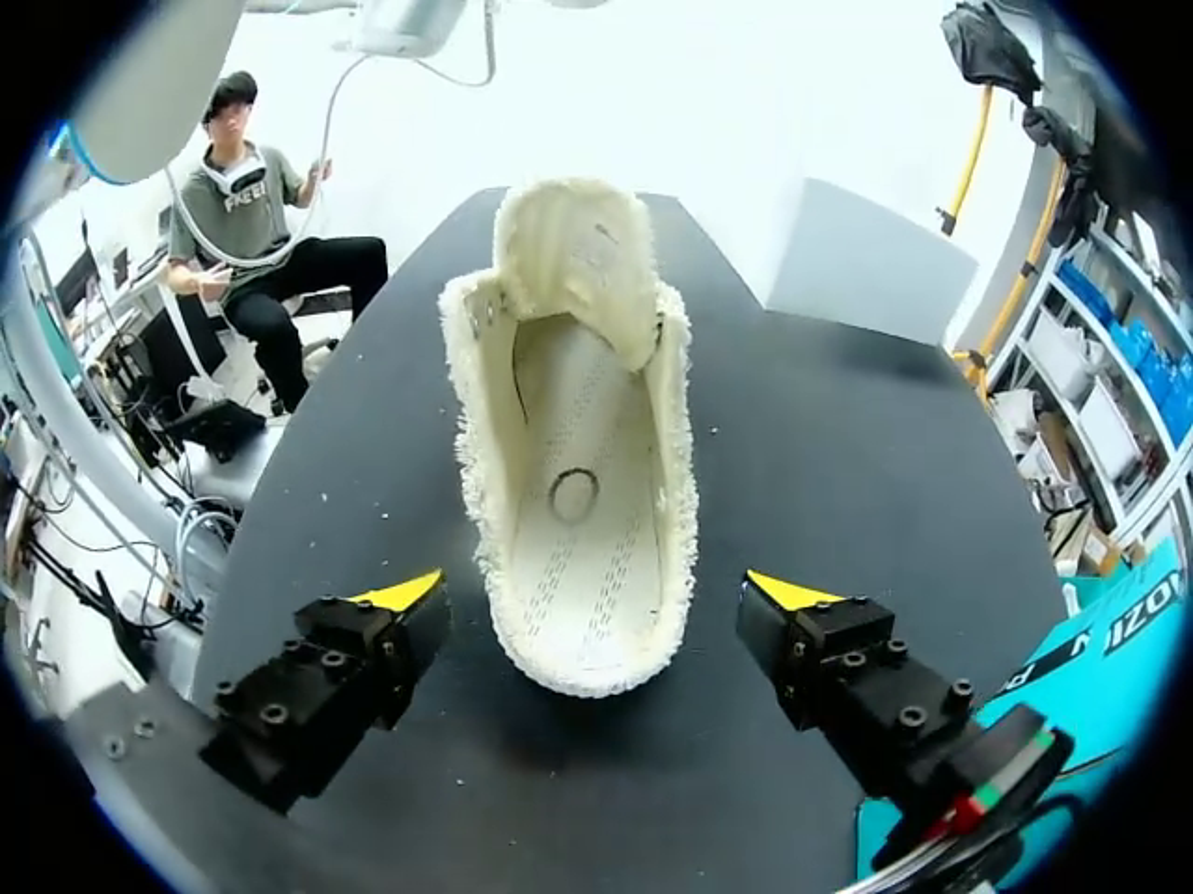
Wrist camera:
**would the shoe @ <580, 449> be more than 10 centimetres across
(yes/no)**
no

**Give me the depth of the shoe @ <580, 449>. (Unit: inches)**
7.8 inches

